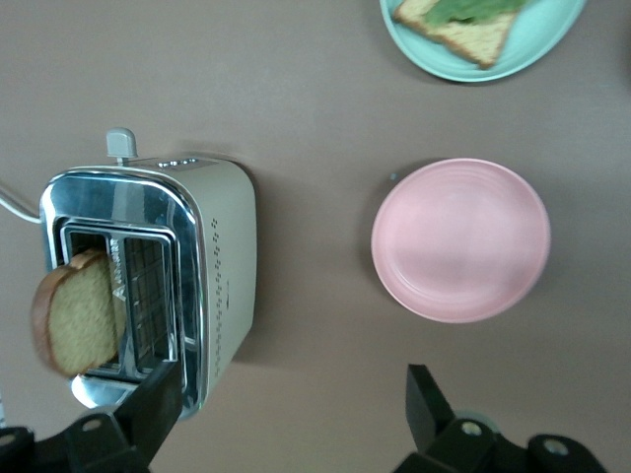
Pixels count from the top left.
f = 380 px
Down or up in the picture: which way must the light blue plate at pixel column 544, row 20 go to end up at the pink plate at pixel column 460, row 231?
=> Down
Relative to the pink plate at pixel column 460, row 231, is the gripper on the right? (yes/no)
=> No
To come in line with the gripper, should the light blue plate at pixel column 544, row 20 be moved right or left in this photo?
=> Left
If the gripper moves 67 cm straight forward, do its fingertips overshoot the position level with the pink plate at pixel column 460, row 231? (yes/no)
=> Yes
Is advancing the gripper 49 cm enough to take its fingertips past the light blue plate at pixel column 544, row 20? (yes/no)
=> Yes
